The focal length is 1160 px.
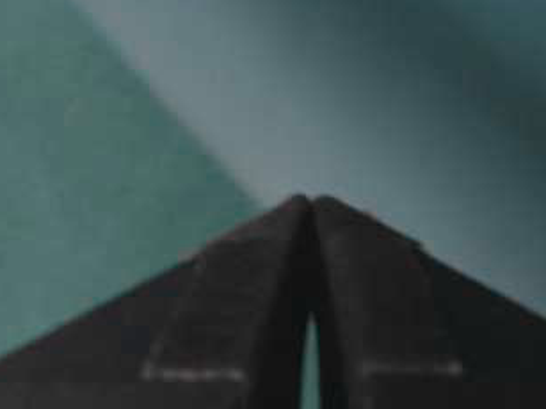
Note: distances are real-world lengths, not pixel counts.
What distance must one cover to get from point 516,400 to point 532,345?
0.043ft

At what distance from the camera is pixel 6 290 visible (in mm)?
291

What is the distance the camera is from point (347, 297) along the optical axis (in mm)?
117

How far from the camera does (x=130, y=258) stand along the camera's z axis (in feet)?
0.974

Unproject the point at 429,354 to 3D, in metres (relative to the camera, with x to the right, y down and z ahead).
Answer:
(0.013, 0.013, 0.096)

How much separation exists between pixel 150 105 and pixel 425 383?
0.803ft

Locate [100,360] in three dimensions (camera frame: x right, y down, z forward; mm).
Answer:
(-14, 13, 97)

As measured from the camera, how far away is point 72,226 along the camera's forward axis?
11.92 inches

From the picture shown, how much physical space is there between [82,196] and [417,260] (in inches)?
7.70

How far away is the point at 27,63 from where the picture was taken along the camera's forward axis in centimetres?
33.8

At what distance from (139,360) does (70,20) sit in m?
0.265

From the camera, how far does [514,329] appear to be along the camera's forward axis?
0.104 m

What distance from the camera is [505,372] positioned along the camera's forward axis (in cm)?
9.2

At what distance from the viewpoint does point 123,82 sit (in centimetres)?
33.3

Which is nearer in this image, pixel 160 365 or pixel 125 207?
pixel 160 365

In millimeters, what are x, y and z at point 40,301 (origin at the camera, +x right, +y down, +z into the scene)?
(-58, 24, 289)

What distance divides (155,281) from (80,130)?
8.07 inches

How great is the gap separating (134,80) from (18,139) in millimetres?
37

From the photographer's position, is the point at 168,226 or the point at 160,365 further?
the point at 168,226

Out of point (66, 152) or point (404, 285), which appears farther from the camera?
point (66, 152)

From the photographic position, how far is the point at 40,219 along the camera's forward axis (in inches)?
11.99
